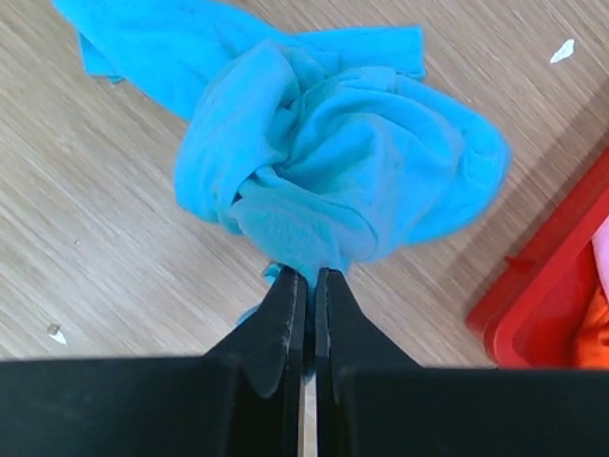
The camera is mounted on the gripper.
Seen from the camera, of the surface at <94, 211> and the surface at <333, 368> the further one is the surface at <94, 211>.
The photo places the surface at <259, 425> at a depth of 4.8 cm.
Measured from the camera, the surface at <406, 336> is 40.8 cm away.
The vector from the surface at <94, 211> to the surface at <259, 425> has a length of 35.0 cm.
